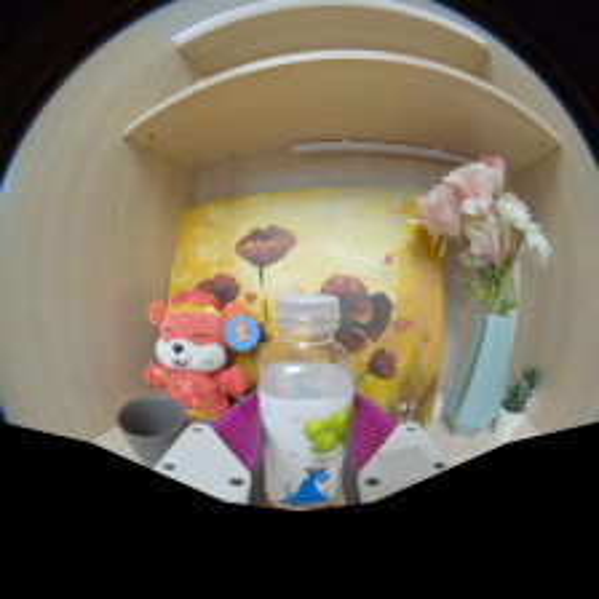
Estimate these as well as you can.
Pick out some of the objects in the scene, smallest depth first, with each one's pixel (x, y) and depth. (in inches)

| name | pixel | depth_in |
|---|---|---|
| gray cup | [151, 426] | 8.5 |
| light blue vase | [474, 397] | 9.4 |
| red plush toy | [191, 351] | 11.2 |
| yellow floral painting | [362, 247] | 13.6 |

